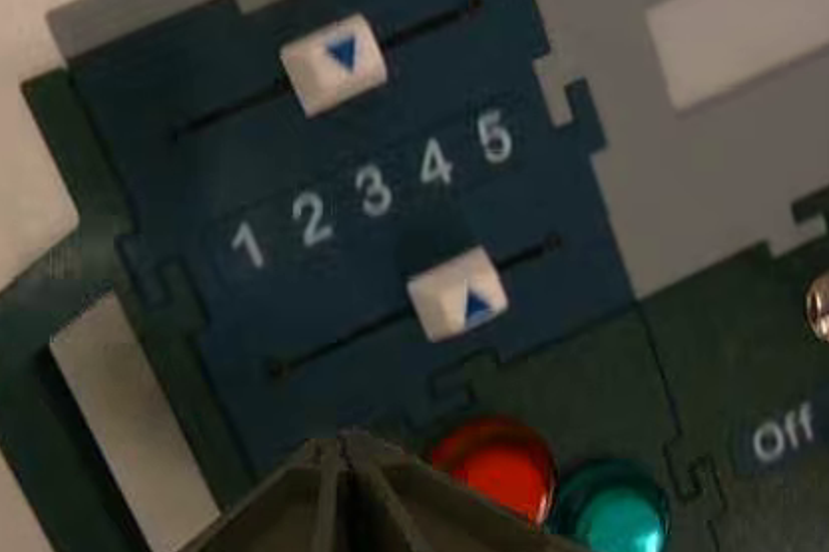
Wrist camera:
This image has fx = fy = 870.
the bottom slider @ (455, 293) width across: 0.8 inches.
camera proximity the top slider @ (335, 64) vs the red button: The top slider.
the bottom slider @ (455, 293) camera distance: 7.3 inches.
